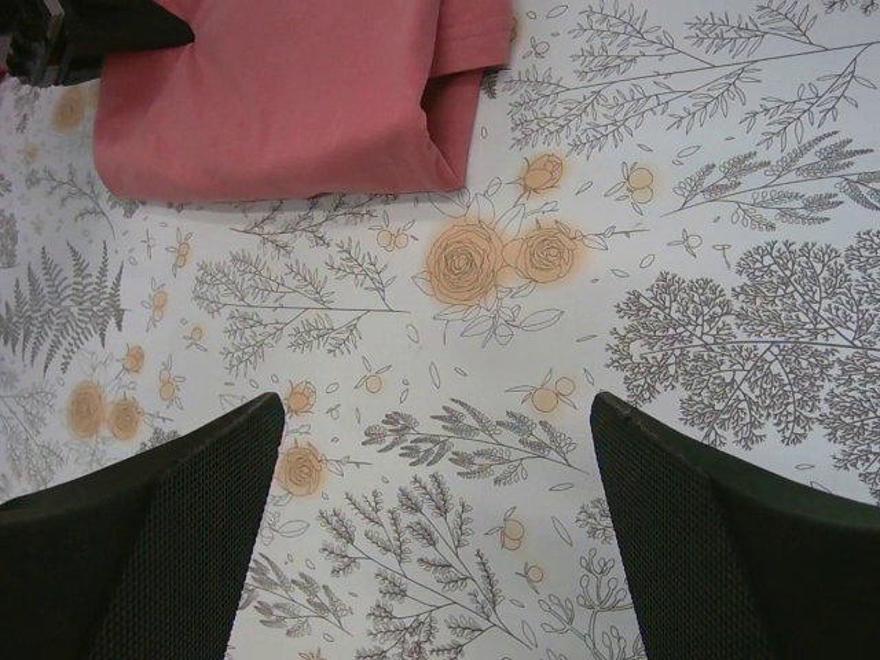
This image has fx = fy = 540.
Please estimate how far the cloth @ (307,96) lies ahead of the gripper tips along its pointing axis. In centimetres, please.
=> About 18.8 cm.
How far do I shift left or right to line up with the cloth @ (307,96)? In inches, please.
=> Left 2.7 in.
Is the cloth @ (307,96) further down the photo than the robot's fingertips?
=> No.
